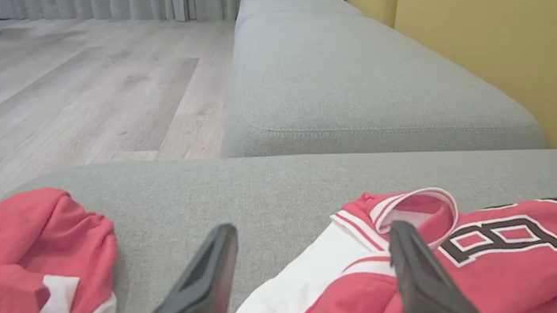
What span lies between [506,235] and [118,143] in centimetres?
132.2

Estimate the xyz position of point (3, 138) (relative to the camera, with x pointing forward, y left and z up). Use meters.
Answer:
(1.386, 0.936, 0.058)

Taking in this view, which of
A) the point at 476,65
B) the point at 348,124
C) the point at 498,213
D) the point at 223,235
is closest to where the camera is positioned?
the point at 223,235

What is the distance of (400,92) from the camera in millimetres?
688

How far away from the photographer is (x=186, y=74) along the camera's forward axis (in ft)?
6.841

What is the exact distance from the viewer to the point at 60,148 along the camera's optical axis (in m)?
1.313

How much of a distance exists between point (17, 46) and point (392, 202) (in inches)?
119.02

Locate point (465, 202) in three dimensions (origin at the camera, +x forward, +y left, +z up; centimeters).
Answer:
(33.5, -17.0, -4.1)

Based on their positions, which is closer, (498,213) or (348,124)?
(498,213)

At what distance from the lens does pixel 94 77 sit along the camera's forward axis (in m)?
2.028

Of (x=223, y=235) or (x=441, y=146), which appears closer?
(x=223, y=235)

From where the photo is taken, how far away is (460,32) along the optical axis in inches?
41.13

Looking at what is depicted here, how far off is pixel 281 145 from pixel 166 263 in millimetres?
349

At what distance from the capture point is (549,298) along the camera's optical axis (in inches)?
7.16

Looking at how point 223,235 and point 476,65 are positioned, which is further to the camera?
point 476,65

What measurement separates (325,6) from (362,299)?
1.710 m

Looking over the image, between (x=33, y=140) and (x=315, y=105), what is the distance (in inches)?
44.87

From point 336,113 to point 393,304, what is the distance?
1.516ft

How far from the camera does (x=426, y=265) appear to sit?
83mm

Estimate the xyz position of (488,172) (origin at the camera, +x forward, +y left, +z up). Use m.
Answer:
(0.394, -0.224, -0.016)

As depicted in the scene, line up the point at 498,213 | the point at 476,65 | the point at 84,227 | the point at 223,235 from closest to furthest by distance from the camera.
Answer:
the point at 223,235 → the point at 498,213 → the point at 84,227 → the point at 476,65

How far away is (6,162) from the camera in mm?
1231

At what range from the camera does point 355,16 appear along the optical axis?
1.467 m
